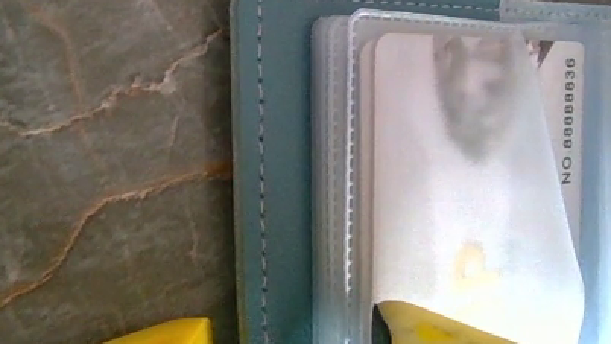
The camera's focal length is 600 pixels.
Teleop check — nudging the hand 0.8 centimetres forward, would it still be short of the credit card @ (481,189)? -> yep
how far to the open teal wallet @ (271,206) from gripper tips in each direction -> left 0.4 centimetres; up 2.0 centimetres; forward 0.6 centimetres
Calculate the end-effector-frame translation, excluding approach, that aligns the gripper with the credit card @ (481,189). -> right 3.2 centimetres; up 1.5 centimetres
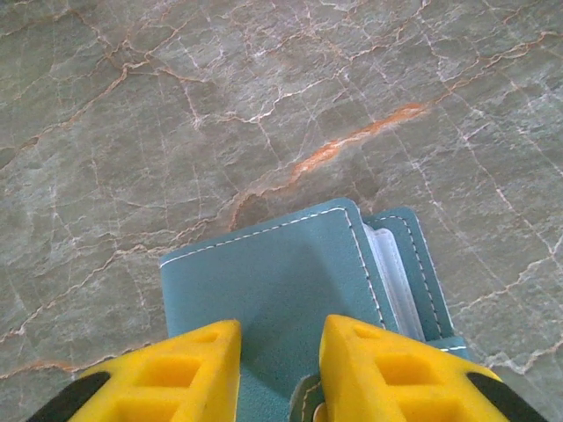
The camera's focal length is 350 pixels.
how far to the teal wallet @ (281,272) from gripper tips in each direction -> left 0.1 centimetres; up 1.4 centimetres; forward 1.0 centimetres
